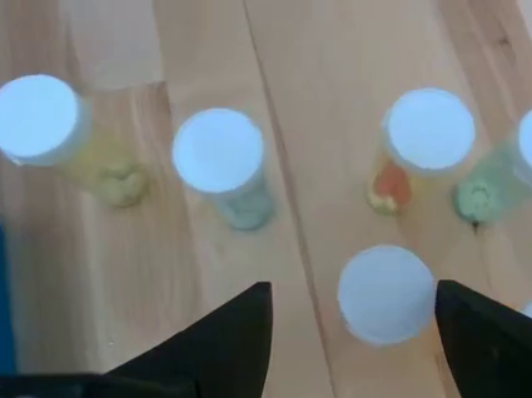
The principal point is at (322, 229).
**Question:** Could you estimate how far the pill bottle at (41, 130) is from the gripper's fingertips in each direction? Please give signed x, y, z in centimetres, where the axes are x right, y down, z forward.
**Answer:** [-9.3, -4.8, 1.0]

